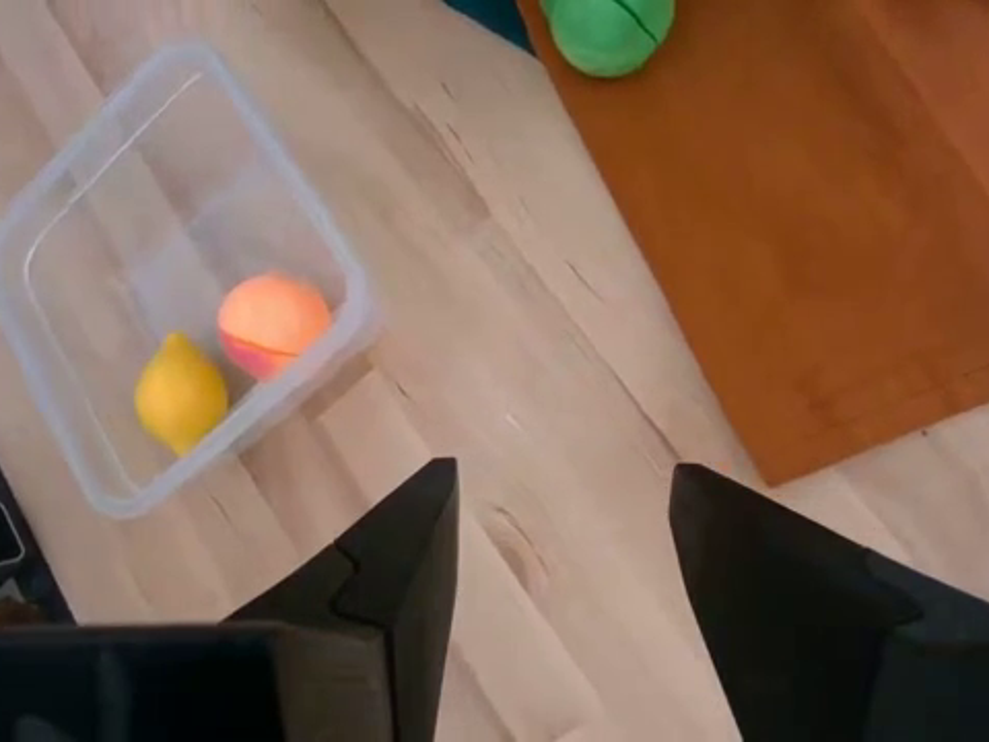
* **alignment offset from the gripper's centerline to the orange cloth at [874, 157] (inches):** right by 5.6; up by 1.8
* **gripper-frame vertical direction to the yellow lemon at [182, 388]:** down
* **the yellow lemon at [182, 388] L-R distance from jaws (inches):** left by 6.4
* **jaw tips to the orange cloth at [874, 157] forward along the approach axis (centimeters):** 18.3
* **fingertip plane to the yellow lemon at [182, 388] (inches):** 8.2
